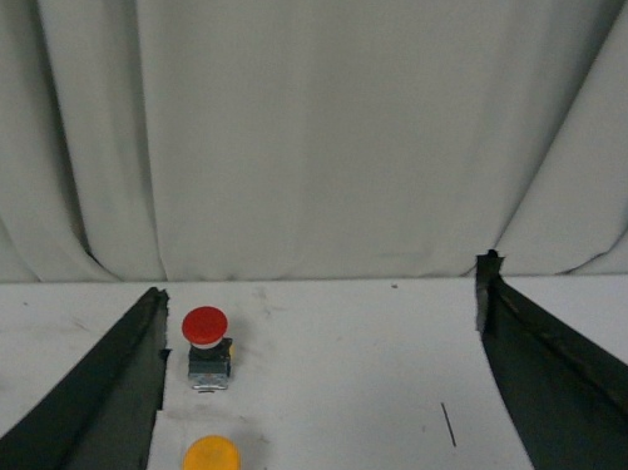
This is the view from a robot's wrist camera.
Looking at the wrist camera feed, what's the up/down separation between the red button and the gripper's pointing line (centimetres)?
23.5 cm down
How far above or below the gripper's pointing line is the yellow cap in the wrist camera image (centimetres)?
24.6 cm down
For the yellow cap, what's the left/right correction for the gripper (centimetres)?
3.8 cm to the left
Tell me whether the jaws would still fall short of the red button once pushed 50 cm along their axis. Write 1 for yes and 0 for no.
0
